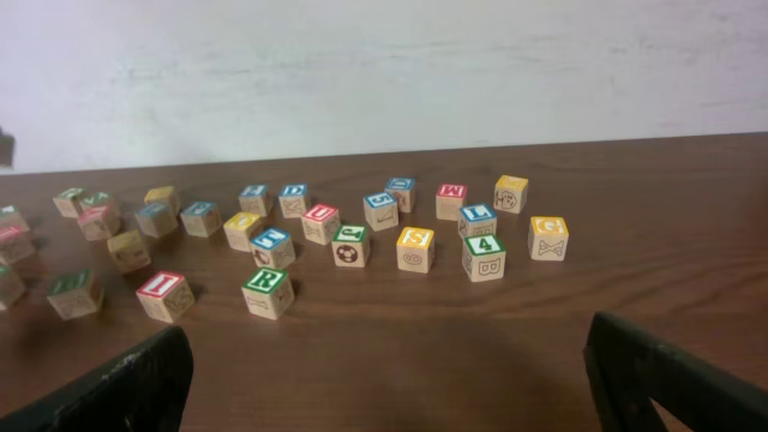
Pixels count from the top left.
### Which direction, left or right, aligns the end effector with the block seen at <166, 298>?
Going by the photo, left.

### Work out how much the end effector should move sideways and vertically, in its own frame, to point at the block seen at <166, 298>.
Go 0.182 metres left and 0.129 metres down.

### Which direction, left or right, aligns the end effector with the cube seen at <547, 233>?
Going by the photo, right.

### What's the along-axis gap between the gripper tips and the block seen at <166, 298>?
It's 0.195 metres.

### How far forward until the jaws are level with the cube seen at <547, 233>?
About 0.246 metres, forward only.

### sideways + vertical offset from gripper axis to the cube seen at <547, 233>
It's 0.152 metres right and 0.092 metres down in the gripper's frame.

